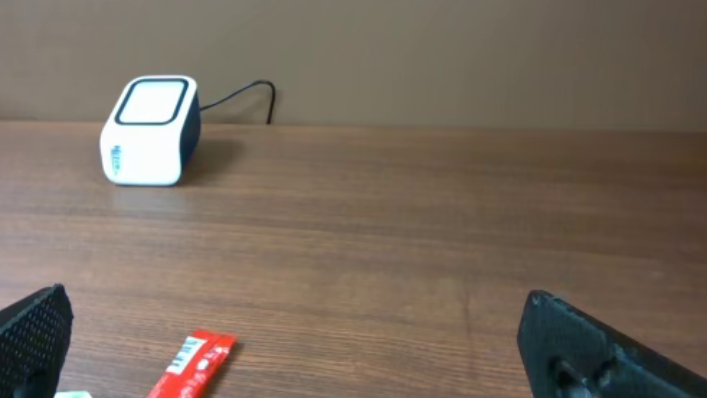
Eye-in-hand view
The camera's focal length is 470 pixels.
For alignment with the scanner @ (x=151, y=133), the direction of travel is left.
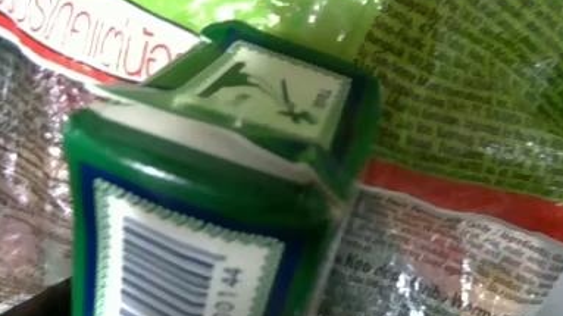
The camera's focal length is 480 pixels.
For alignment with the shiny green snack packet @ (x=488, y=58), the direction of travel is right.
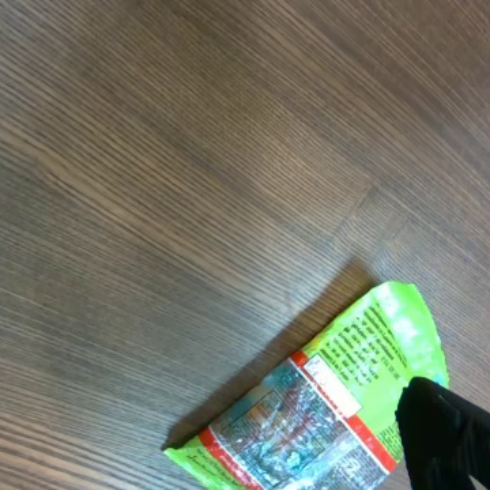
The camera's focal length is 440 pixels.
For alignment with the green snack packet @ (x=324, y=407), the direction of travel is right.
